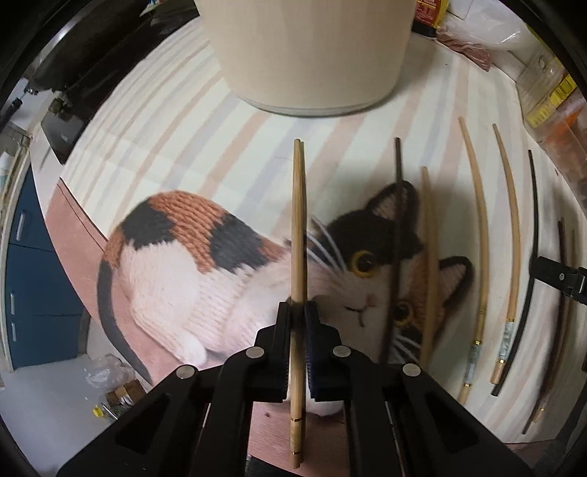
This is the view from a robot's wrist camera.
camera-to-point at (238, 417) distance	4.4 cm
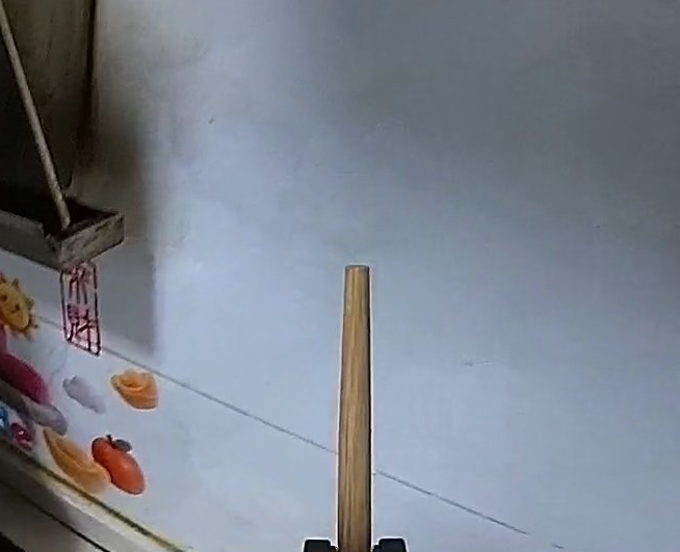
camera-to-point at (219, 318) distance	38.2 cm
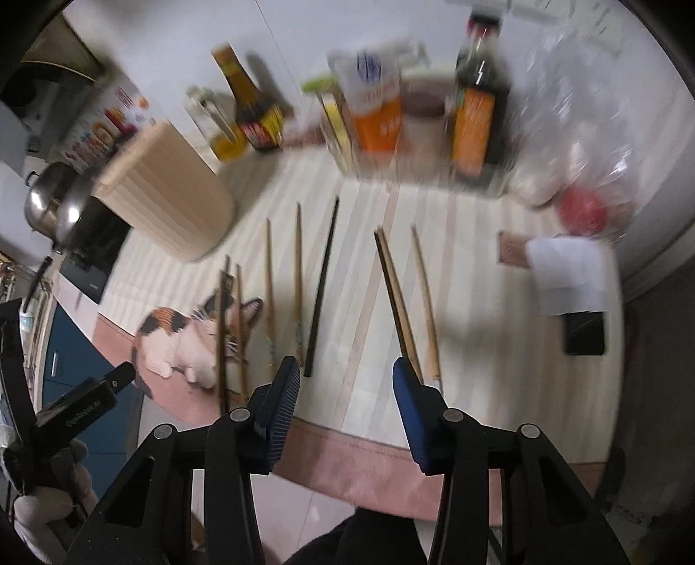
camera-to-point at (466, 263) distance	31.6 cm
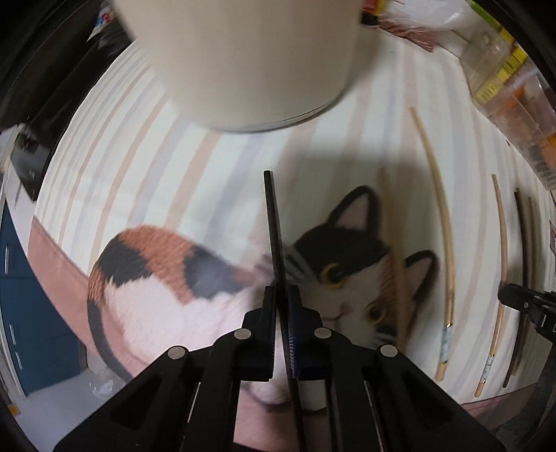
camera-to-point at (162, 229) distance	14.2 cm
